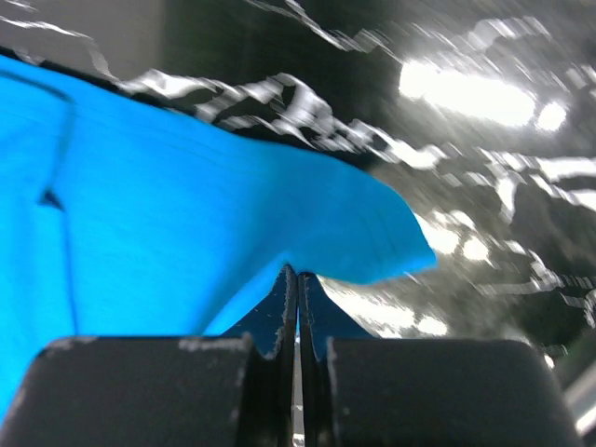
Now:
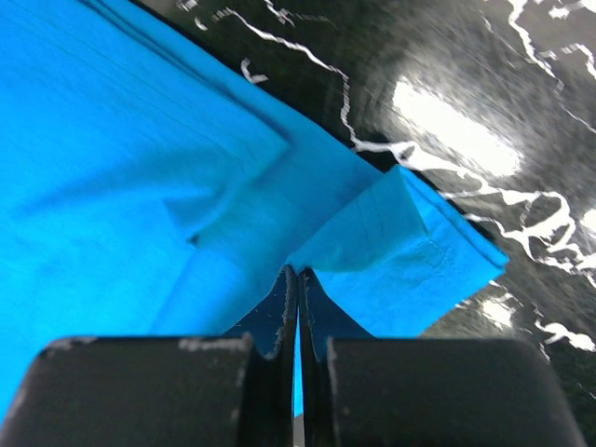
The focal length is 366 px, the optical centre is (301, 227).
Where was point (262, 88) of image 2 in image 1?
[42, 66]
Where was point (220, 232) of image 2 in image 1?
[74, 194]
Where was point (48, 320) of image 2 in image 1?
[3, 307]
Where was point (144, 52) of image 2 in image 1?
out of view
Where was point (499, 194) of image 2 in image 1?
[247, 93]
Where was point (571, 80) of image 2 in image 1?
out of view
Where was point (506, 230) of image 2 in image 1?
[273, 125]
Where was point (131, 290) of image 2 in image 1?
[43, 264]
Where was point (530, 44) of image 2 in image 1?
out of view
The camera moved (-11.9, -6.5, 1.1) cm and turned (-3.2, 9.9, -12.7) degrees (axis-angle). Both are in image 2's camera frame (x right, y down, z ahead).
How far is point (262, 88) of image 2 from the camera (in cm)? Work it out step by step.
Match in image 1: (42, 66)
Lens distortion: small
Corrected for the turn = (42, 66) rotated by (3.2, -9.9, 12.7) degrees = (-23, -57)
Shift in x = -23 - 262 = -285 px
Pixels from centre = -23 - 301 = -324 px
Depth = (focal length · move right - pixels from centre · move ahead) / shift = (366 · (-11.9) - (-324) · 1.1) / (-285) = (-4355.4 - (-356.4)) / (-285) = -3999 / (-285) = 14.0 cm
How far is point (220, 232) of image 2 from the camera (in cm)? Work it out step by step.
Match in image 1: (74, 194)
Lens distortion: small
Corrected for the turn = (74, 194) rotated by (3.2, -9.9, 12.7) degrees = (-10, 103)
Shift in x = -10 - 220 = -230 px
Pixels from centre = -10 - 301 = -311 px
Depth = (focal length · move right - pixels from centre · move ahead) / shift = (366 · (-11.9) - (-311) · 1.1) / (-230) = (-4355.4 - (-342.1)) / (-230) = -4013.3 / (-230) = 17.4 cm
